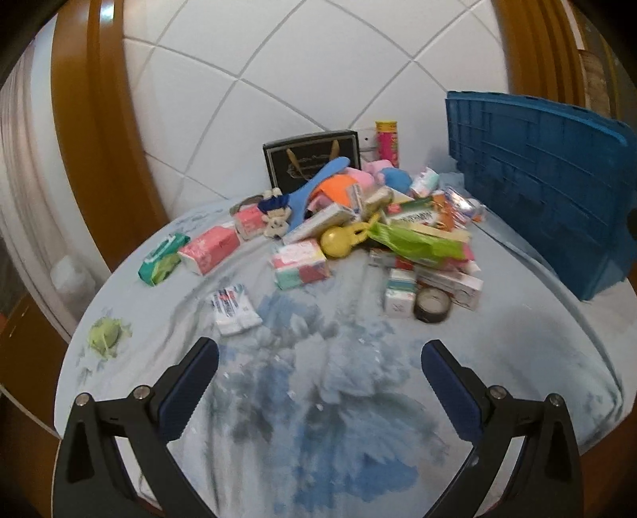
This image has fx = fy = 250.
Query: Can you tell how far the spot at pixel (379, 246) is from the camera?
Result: ~42.3 centimetres
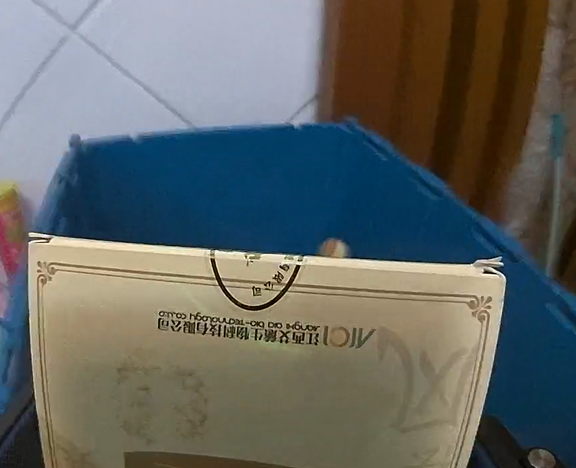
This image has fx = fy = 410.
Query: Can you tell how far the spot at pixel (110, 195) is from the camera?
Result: ~56.0 centimetres
